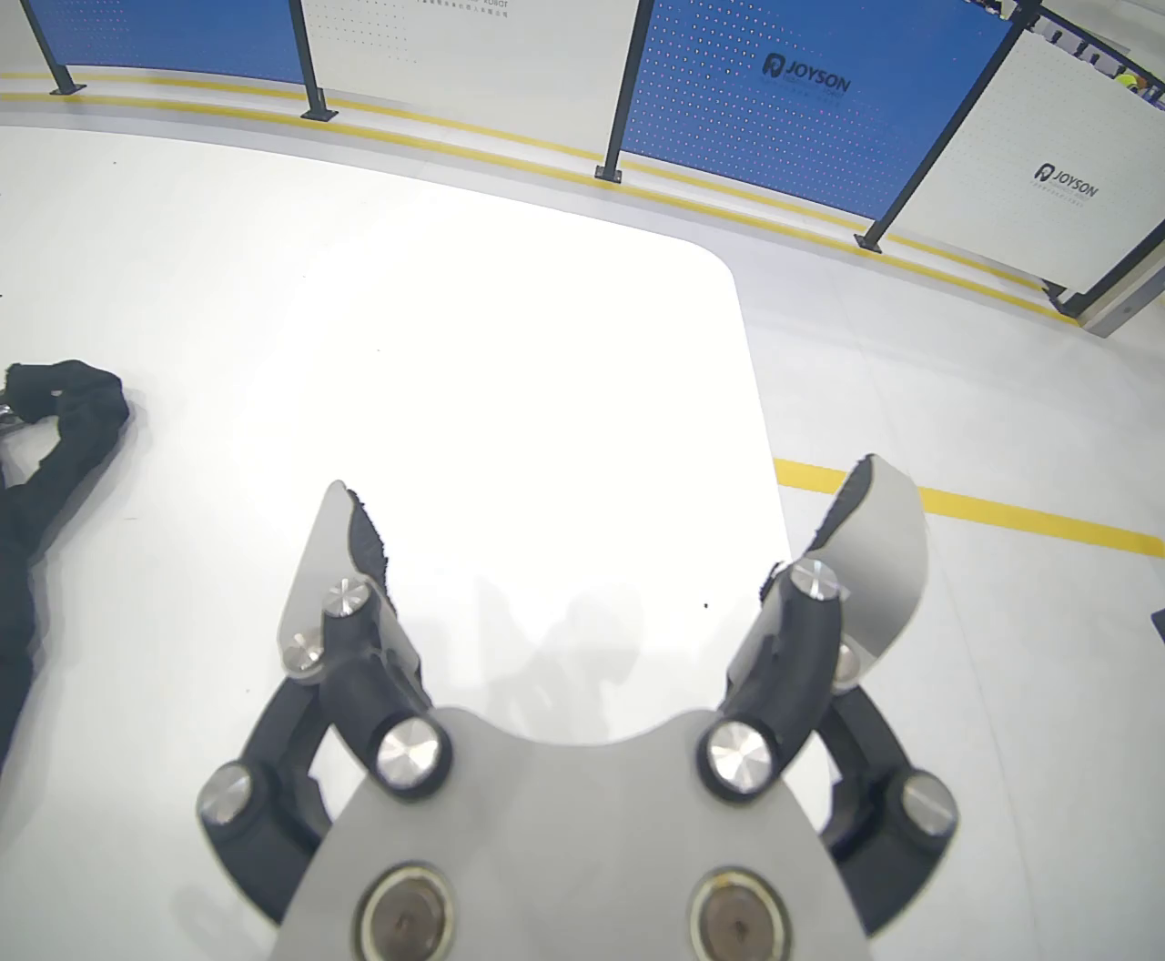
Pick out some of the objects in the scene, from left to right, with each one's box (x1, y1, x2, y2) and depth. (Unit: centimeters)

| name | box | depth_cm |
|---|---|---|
| white barrier panel | [303, 0, 636, 154] | 189.2 |
| blue barrier panel | [623, 0, 1008, 218] | 189.4 |

